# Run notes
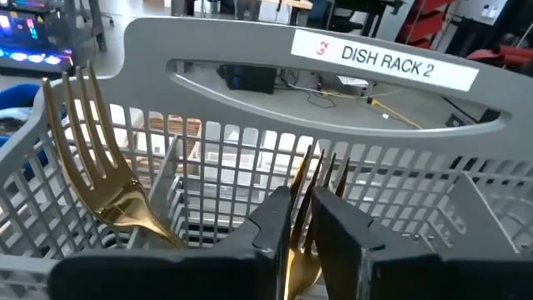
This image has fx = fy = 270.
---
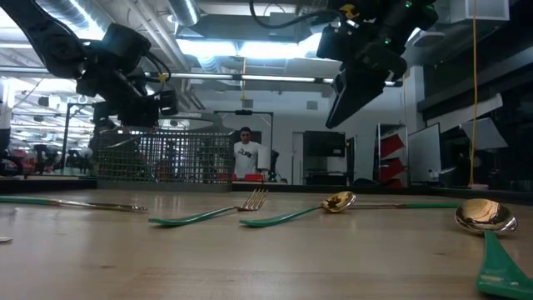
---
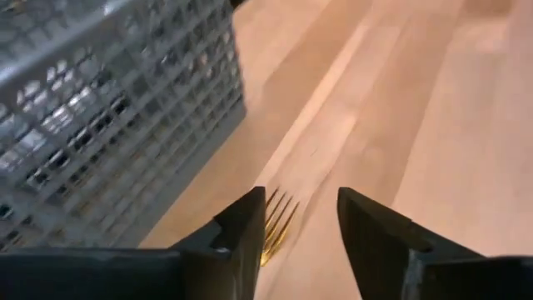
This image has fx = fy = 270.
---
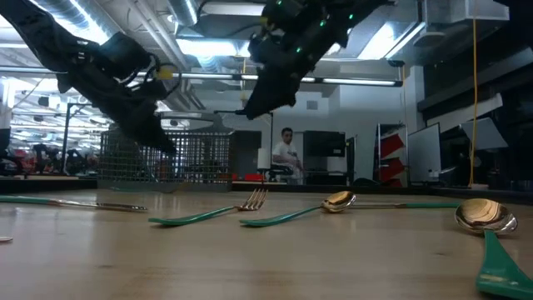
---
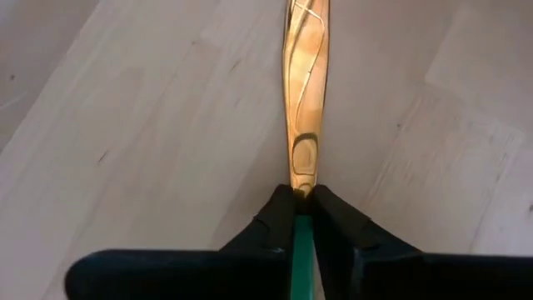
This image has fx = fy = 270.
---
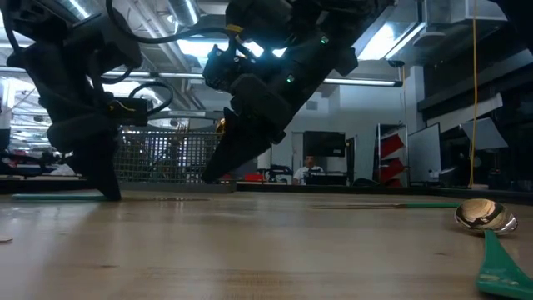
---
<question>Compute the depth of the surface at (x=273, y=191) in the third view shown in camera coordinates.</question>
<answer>About 0.19 metres.</answer>
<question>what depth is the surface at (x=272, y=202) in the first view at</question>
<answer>Maybe 0.09 metres.</answer>
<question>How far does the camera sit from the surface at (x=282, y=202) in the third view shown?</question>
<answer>0.19 metres.</answer>
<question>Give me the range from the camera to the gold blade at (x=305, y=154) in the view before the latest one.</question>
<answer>Somewhere near 0.09 metres.</answer>
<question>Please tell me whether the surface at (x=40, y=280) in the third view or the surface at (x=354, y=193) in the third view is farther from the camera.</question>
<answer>It would be the surface at (x=354, y=193) in the third view.</answer>
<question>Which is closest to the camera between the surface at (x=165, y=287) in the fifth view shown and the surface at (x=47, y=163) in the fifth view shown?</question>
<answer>It's the surface at (x=165, y=287) in the fifth view shown.</answer>
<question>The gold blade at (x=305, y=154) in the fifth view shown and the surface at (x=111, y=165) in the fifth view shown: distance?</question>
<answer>The distance is about 0.07 metres.</answer>
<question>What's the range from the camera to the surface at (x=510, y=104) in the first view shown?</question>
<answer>The camera is 0.15 metres from the surface at (x=510, y=104) in the first view shown.</answer>
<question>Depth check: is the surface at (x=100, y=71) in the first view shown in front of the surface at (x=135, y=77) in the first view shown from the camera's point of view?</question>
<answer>no</answer>
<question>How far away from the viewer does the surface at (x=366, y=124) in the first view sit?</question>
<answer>2.57 metres, roughly.</answer>
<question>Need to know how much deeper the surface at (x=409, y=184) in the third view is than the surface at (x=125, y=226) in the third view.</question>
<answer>It's 0.03 metres deeper.</answer>
